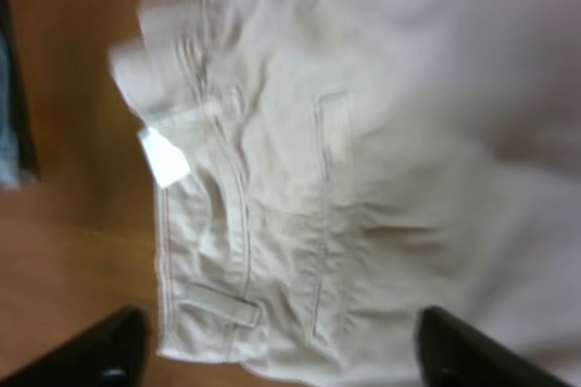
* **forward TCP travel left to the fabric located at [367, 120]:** 5 in
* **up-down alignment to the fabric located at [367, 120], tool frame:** up by 1 in
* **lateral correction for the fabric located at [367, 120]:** right
